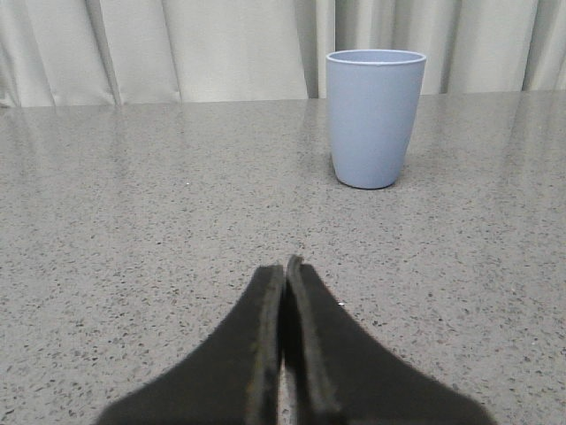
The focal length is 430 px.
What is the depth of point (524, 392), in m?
0.181
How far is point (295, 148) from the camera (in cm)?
46.7
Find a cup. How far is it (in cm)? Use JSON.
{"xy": [372, 84], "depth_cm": 31.7}
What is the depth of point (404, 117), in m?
0.336
